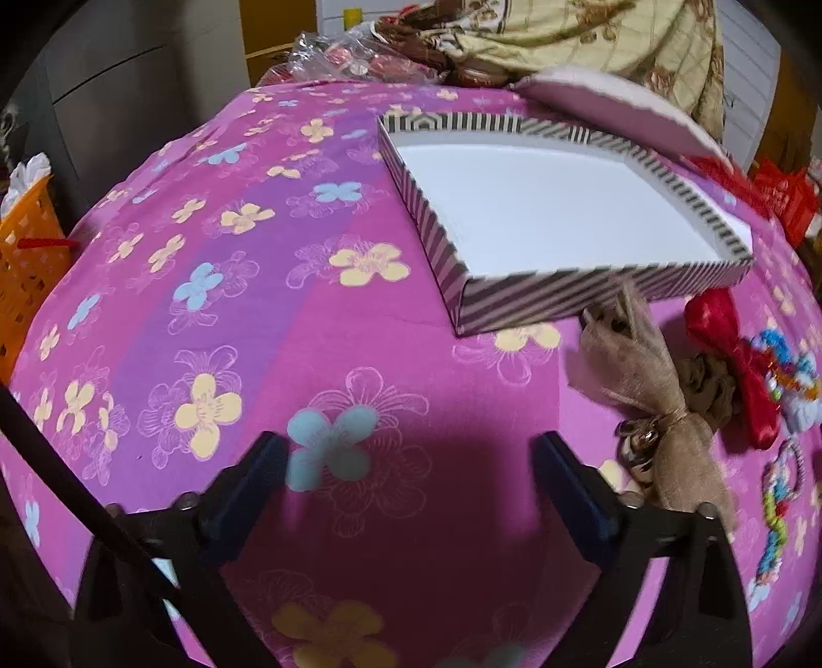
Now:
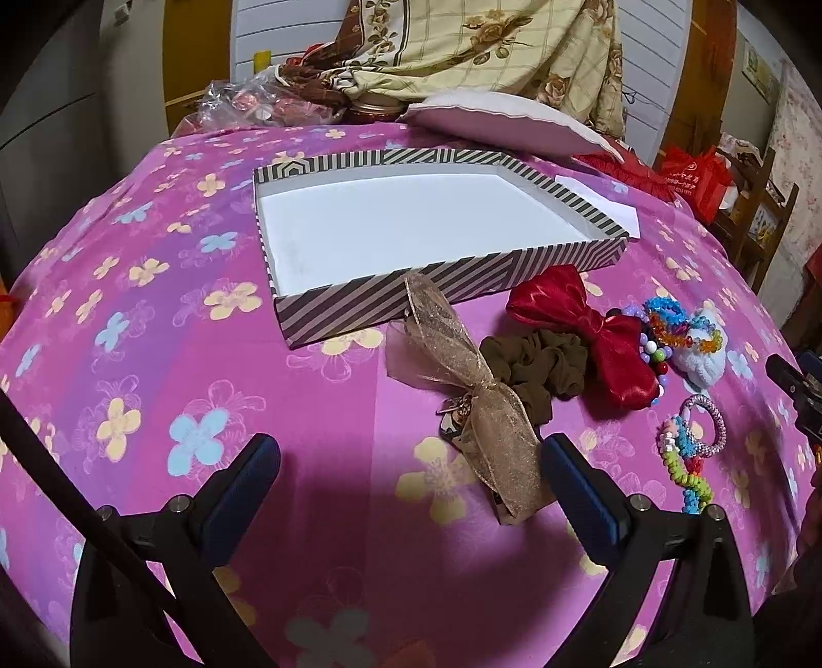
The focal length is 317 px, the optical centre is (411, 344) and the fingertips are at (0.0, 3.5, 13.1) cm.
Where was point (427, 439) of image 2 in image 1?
[606, 463]
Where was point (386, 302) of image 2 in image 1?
[574, 298]
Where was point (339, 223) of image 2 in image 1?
[487, 190]
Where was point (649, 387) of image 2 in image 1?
[774, 428]
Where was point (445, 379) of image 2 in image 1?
[631, 398]
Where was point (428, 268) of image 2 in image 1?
[624, 270]
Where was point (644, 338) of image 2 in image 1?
[768, 375]
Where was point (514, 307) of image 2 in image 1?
[692, 328]
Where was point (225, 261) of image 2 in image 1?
[351, 214]
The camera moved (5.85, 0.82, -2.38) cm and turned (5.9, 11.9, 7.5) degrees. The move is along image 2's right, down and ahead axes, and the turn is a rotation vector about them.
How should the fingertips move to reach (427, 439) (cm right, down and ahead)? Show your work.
Same point in image 1: (606, 463)
Lens distortion: too large to triangulate
Estimated depth ≈ 14.3 cm
Right of the camera = (x − centre x) × depth / focal length = (427 − 411) × 14.3 / 317 = 0.7 cm
Down from the camera = (y − centre y) × depth / focal length = (439 − 344) × 14.3 / 317 = 4.3 cm
From the fingertips = (right, down, depth) − fingertips = (0.7, 4.3, 14.3) − (0.0, 3.5, 13.1) = (0.7, 0.8, 1.2) cm
Would the fingertips close on that exact spot? maybe
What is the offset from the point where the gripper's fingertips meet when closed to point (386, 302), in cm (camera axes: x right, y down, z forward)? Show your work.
Same point in image 1: (574, 298)
Lens distortion: too large to triangulate
Estimated depth ≈ 17.3 cm
Right of the camera = (x − centre x) × depth / focal length = (386 − 411) × 17.3 / 317 = -1.4 cm
Down from the camera = (y − centre y) × depth / focal length = (302 − 344) × 17.3 / 317 = -2.3 cm
From the fingertips = (right, down, depth) − fingertips = (-1.4, -2.3, 17.3) − (0.0, 3.5, 13.1) = (-1.4, -5.8, 4.2) cm
Would the fingertips close on that exact spot? no
